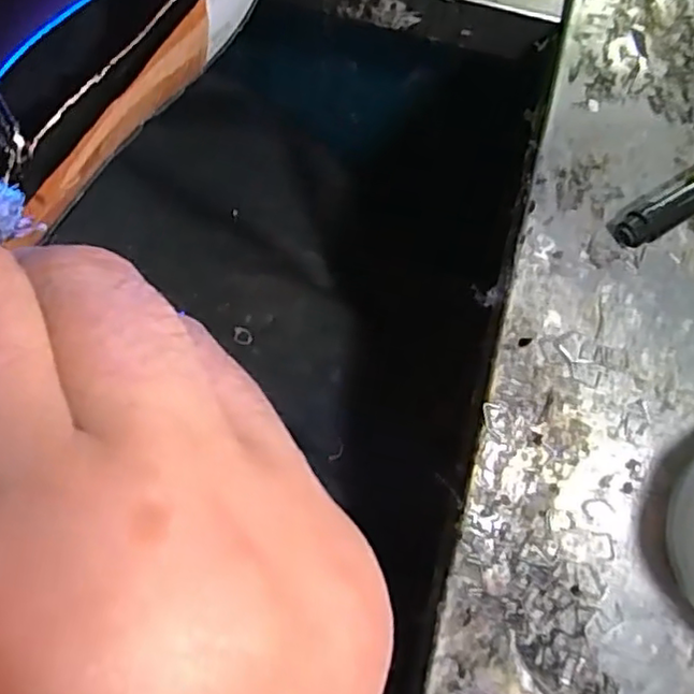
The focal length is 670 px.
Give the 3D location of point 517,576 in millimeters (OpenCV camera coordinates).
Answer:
(70, 95, 306)

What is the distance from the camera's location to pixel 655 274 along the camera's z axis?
32.7 cm

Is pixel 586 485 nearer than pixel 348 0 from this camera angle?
Yes

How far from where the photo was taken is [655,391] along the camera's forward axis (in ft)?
1.055

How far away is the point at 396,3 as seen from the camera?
354mm

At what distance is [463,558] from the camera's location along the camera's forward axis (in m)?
0.304

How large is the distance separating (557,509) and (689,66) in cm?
22.7

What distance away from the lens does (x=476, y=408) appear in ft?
1.037

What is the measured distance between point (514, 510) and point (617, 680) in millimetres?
76

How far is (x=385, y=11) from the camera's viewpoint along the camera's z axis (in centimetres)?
36.0

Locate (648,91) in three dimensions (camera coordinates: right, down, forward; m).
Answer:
(0.147, -0.128, 0.338)

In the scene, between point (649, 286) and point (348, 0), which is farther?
point (348, 0)

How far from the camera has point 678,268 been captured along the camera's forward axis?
1.077 feet

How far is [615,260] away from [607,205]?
0.090ft

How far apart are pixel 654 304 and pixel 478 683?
0.600 ft

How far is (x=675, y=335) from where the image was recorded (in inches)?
12.78

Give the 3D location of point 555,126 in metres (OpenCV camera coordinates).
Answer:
(0.101, -0.110, 0.332)

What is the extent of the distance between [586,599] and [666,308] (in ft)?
0.438

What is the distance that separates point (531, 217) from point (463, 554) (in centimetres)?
15.6

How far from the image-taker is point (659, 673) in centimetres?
30.8
